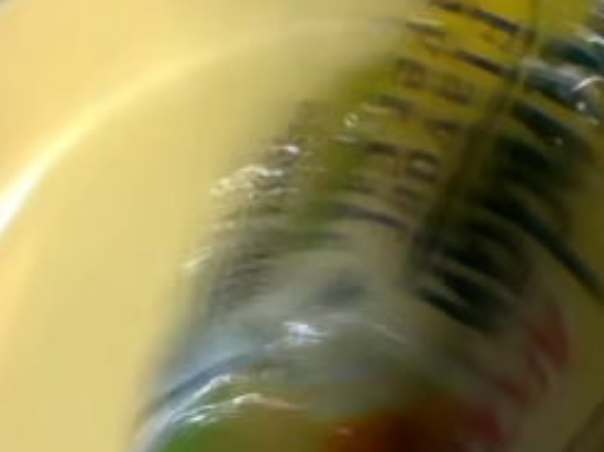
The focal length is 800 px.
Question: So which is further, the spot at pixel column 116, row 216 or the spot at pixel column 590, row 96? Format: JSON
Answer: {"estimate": "spot at pixel column 116, row 216"}

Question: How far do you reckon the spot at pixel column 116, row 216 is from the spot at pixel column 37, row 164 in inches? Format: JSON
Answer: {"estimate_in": 0.6}

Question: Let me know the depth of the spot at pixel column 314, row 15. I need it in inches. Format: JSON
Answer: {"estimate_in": 4.2}

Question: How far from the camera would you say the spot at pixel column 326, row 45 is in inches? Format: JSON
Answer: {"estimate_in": 4.2}

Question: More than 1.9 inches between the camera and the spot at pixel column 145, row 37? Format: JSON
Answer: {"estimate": true}

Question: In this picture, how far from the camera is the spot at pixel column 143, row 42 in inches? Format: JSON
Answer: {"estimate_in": 4.6}

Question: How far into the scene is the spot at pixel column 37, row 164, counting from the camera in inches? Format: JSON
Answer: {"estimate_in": 5.1}

